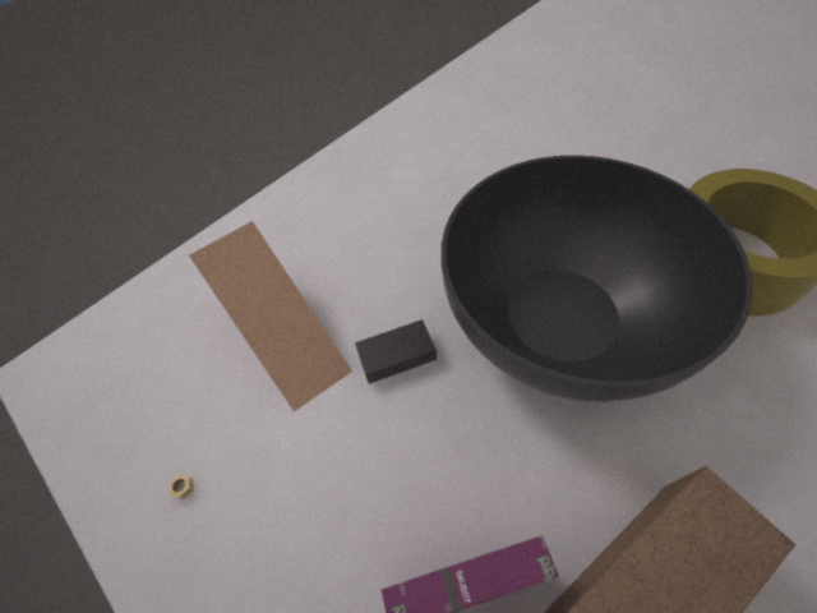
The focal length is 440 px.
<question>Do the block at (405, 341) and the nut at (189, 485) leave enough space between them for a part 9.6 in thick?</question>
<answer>nope</answer>
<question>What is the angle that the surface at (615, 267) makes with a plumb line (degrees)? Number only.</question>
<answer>56</answer>
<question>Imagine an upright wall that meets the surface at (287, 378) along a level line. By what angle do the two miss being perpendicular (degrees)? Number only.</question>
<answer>32</answer>
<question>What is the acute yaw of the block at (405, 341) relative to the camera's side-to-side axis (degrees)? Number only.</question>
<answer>20</answer>
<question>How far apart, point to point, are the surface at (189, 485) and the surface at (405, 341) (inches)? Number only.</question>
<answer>6.7</answer>
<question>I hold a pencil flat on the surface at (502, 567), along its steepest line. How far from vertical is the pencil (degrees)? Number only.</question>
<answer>90</answer>
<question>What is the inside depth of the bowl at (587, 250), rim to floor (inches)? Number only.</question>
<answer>2.9</answer>
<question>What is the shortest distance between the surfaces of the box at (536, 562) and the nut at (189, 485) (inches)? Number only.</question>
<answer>5.7</answer>
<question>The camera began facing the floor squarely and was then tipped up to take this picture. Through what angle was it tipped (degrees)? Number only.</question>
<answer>34</answer>
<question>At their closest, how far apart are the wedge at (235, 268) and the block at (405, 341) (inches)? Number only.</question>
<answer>0.3</answer>
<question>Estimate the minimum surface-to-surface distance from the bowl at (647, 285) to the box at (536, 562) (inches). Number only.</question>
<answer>2.9</answer>
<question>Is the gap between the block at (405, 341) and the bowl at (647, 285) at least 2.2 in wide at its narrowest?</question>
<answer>nope</answer>
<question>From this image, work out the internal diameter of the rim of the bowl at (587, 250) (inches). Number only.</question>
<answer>7.0</answer>
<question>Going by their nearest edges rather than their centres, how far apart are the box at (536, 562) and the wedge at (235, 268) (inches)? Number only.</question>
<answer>5.2</answer>
